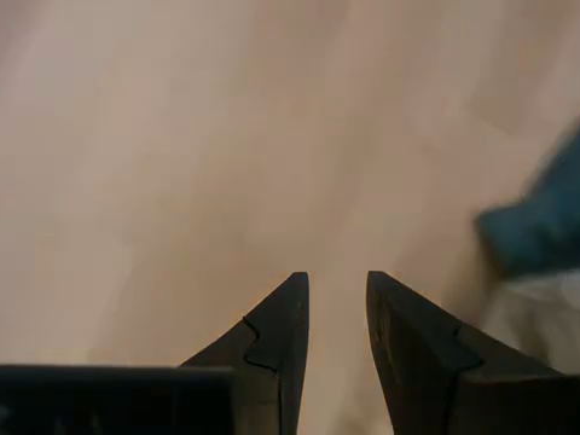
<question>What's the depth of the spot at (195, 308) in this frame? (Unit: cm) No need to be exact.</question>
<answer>21 centimeters</answer>
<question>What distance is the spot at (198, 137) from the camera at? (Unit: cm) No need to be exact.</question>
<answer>21 centimeters</answer>
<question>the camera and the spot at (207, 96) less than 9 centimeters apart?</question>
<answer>no</answer>
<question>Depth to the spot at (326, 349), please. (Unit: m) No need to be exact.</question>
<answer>0.23 meters</answer>
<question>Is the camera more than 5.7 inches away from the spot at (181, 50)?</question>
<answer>yes</answer>
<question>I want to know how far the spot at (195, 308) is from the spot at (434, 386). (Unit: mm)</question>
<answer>168 millimeters</answer>
